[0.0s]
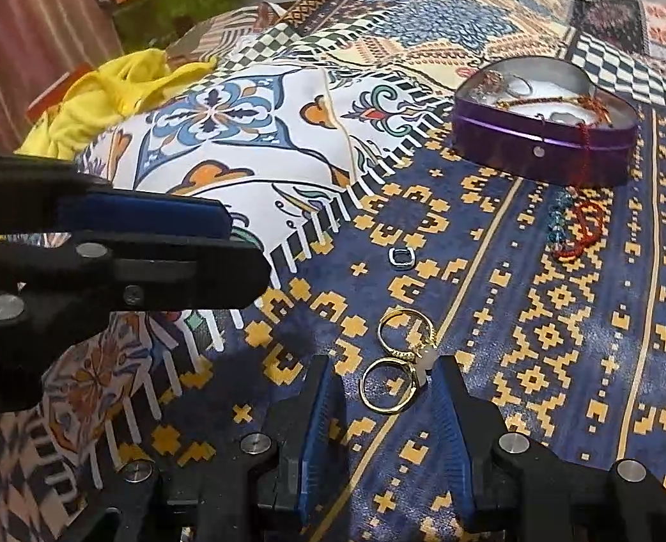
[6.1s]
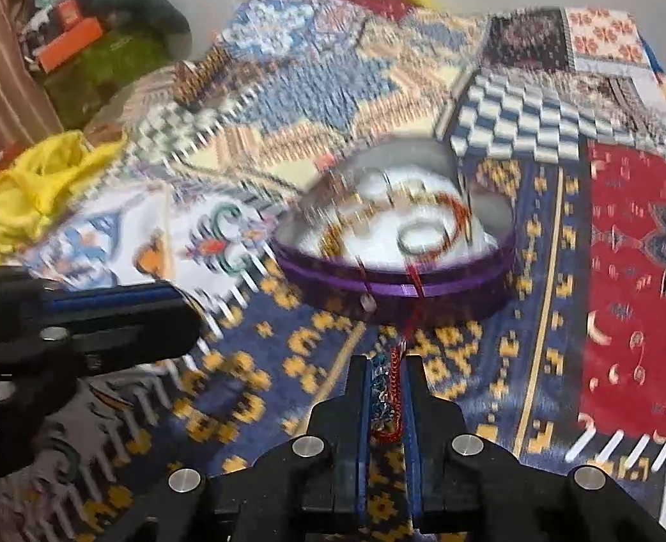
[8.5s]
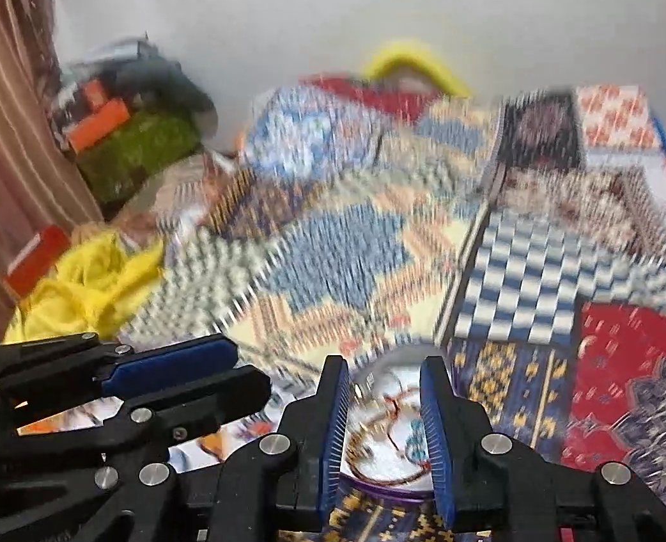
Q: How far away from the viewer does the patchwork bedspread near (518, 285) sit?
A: 0.272 meters.
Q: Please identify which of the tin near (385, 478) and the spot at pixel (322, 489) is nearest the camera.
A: The spot at pixel (322, 489).
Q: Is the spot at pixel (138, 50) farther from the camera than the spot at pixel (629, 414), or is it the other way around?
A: The spot at pixel (138, 50).
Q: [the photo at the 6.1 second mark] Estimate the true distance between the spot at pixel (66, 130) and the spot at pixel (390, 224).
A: 1.920 meters.
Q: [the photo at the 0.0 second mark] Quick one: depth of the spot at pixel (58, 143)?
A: 0.504 meters.
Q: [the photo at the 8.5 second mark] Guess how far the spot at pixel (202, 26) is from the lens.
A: 1.344 meters.
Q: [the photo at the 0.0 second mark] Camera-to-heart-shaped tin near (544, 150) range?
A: 0.157 meters.
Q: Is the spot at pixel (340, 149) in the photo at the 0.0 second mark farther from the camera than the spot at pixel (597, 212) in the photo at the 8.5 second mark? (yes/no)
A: No.
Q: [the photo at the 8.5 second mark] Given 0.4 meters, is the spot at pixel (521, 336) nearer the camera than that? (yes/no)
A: Yes.
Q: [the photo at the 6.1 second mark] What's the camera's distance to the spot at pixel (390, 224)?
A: 0.172 meters.
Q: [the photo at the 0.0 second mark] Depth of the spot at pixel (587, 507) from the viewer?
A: 0.055 meters.
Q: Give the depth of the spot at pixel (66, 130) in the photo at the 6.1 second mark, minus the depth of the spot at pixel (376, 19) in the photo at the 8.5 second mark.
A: 0.313 meters.
